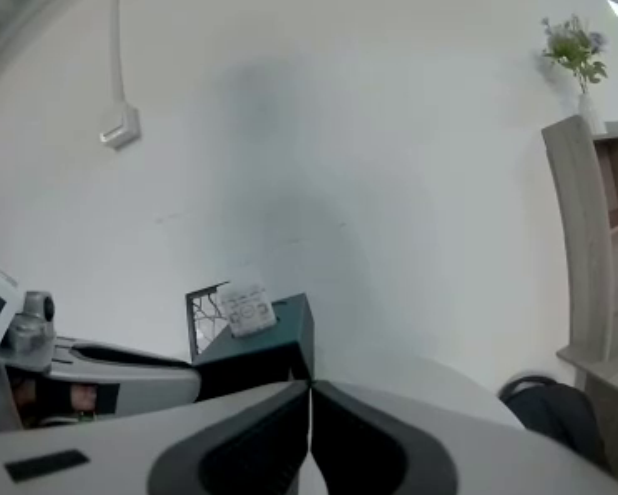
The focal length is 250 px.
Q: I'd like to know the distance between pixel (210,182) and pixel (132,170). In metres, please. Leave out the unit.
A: 0.215
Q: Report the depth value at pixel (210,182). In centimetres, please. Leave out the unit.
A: 50.5
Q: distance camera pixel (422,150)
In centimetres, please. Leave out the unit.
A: 47.9
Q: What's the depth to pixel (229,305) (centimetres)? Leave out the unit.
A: 35.2
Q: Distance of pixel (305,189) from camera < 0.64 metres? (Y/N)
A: Y
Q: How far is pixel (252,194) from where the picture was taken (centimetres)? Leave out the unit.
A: 50.3
